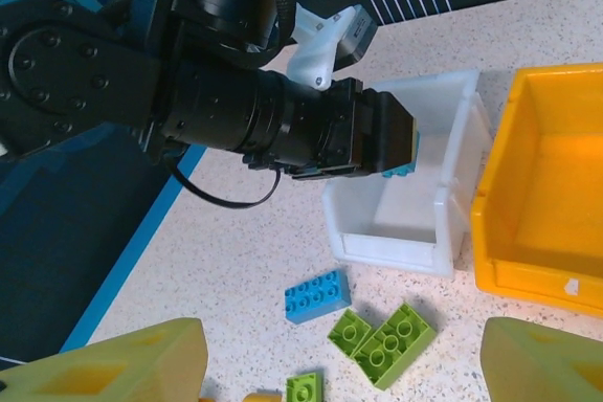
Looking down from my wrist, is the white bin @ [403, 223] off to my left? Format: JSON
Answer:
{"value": false}
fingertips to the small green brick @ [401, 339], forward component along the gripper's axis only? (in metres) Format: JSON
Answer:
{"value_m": 0.175}
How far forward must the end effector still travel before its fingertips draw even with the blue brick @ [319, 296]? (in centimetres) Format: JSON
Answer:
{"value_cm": 23.2}
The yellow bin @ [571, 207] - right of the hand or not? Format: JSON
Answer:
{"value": true}
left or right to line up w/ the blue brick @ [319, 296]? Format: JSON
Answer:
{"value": "left"}
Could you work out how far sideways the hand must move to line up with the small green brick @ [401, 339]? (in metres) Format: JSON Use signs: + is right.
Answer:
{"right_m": 0.050}
